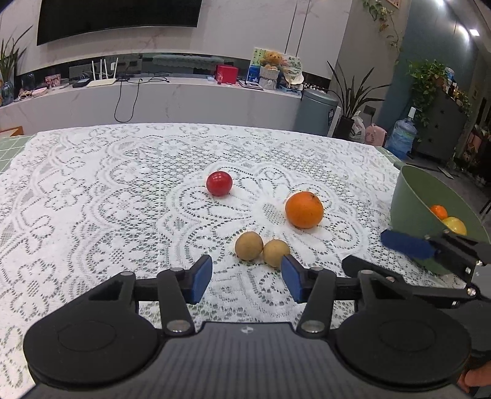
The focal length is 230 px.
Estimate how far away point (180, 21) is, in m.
1.081
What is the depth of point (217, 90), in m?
1.339
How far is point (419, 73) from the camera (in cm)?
165.5
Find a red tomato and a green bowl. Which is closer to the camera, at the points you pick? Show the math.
Red tomato: at (218, 183), depth ≈ 26.9 cm
Green bowl: at (411, 199), depth ≈ 22.8 cm
Depths: 22.8 < 26.9
Answer: green bowl
